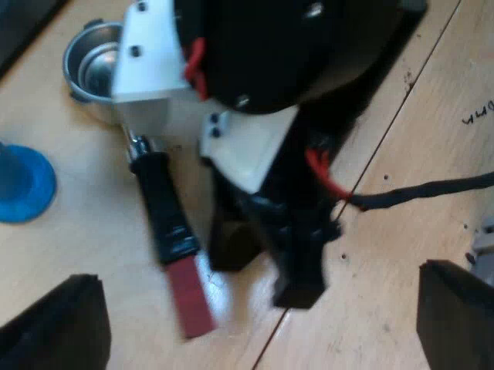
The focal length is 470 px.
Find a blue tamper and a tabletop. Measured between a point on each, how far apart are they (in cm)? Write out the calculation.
Blue tamper: pixel (23, 185), depth ≈ 27.9 cm
Tabletop: pixel (432, 139), depth ≈ 36.1 cm
Difference in the image plane ≈ 27.6 cm
Depth difference = 36.1 − 27.9 = 8.2 cm
Straight-line distance = √(difference in the image plane² + depth difference²) = √(27.6² + 8.2²) = 28.8 cm
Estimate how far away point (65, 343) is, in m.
0.089
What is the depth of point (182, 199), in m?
0.320
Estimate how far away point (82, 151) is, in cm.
31.7
